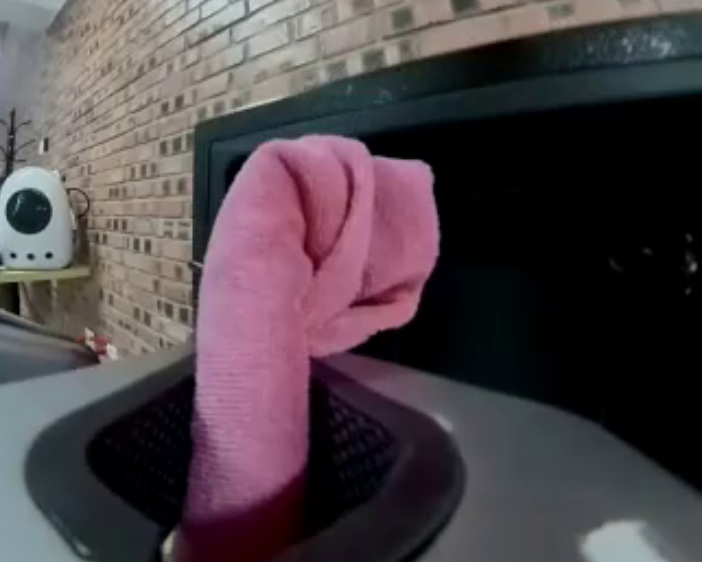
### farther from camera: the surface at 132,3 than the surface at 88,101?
no

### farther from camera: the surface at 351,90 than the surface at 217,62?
no

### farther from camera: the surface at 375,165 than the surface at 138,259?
no

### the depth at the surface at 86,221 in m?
1.104

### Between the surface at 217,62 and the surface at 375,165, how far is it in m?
0.777

